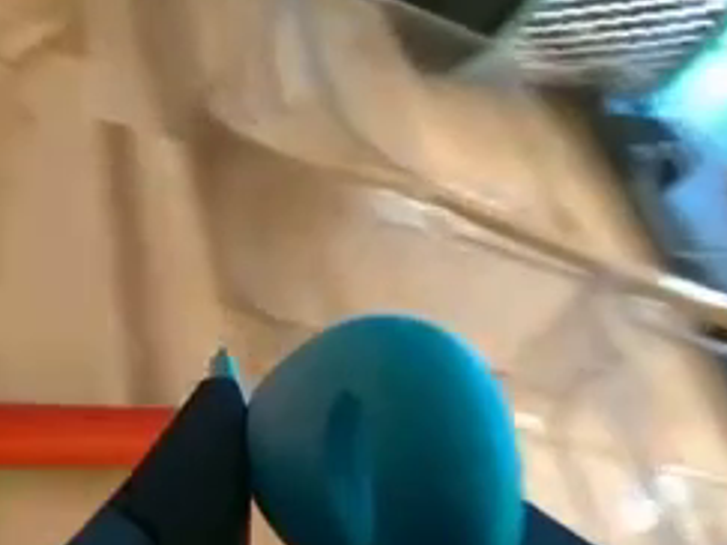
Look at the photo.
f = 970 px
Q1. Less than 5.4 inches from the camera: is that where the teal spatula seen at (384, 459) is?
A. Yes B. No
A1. A

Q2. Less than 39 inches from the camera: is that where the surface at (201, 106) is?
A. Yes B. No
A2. A

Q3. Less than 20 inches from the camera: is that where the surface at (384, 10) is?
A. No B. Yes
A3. A

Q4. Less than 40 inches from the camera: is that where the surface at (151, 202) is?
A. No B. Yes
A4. B

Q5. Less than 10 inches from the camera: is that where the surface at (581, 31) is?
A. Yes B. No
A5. B

